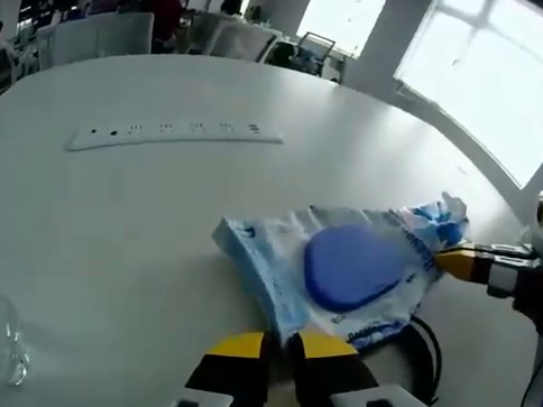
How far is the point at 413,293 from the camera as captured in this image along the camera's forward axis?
0.516 ft

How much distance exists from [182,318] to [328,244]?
0.118 m

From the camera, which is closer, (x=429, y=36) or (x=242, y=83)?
(x=242, y=83)

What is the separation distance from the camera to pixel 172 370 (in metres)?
0.117

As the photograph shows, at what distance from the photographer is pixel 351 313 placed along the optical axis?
13.6cm

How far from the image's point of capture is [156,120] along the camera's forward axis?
31.3cm

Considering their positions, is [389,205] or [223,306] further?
[389,205]

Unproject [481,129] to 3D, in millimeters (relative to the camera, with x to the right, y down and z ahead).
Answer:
(1889, -737, 1459)

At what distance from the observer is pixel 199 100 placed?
0.386 metres

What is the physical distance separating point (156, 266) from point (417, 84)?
2970 millimetres

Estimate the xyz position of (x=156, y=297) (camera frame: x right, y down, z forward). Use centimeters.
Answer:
(-8.6, 6.7, 15.0)

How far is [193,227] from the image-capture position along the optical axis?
0.201 meters

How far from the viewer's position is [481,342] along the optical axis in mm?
161

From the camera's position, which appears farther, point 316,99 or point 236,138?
point 316,99

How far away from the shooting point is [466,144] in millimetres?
1602

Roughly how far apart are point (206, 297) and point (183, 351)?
4.5 centimetres

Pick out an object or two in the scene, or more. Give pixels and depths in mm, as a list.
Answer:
- white table [147,227]: 190 mm
- white power strip [176,136]: 293 mm

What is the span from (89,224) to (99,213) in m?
0.016
